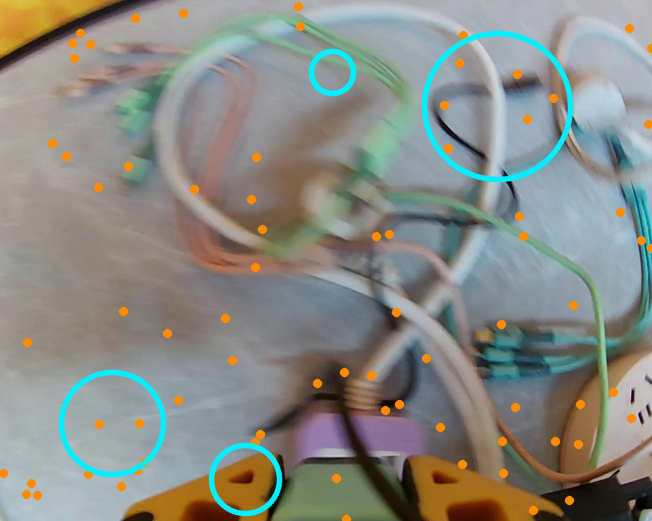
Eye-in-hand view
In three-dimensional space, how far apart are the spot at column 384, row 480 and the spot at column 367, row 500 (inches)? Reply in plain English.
The Euclidean distance from the spot at column 384, row 480 to the spot at column 367, row 500 measures 0.3 in.

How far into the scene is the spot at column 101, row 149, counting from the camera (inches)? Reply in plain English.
Measured from the camera, the spot at column 101, row 149 is 8.6 in away.

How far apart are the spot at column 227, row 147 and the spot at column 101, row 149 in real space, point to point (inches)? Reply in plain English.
The vector from the spot at column 227, row 147 to the spot at column 101, row 149 has a length of 3.1 in.

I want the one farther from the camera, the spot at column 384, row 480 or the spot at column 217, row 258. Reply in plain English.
When the spot at column 384, row 480 and the spot at column 217, row 258 are compared by camera distance, the farther is the spot at column 217, row 258.

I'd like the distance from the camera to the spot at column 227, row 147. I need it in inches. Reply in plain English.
The spot at column 227, row 147 sits 8.5 in from the camera.

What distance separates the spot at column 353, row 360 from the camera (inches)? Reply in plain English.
The range from the camera to the spot at column 353, row 360 is 7.7 in.

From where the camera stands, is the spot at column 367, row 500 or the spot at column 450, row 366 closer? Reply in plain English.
Measured from the camera, the closer of the spot at column 367, row 500 and the spot at column 450, row 366 is the spot at column 367, row 500.

